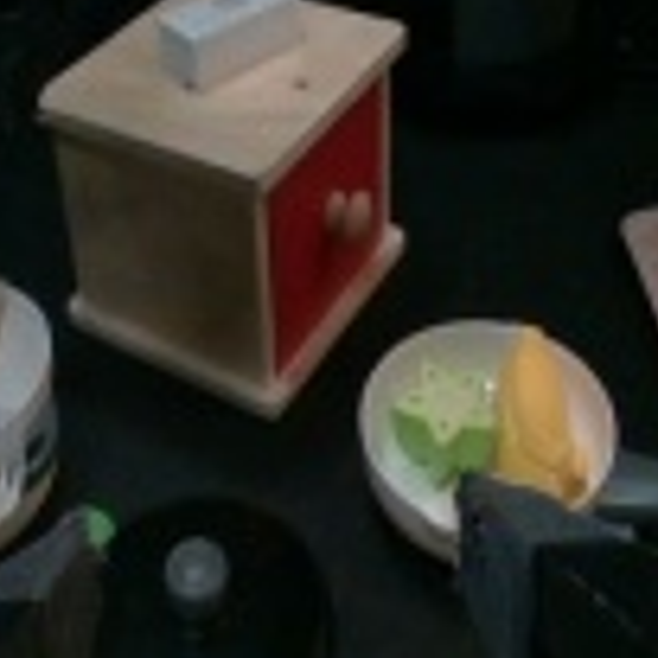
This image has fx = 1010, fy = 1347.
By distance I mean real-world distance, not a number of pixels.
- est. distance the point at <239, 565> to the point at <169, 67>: 19 cm
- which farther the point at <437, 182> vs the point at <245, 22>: the point at <437, 182>
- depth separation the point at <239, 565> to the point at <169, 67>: 10 cm
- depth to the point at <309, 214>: 47 cm
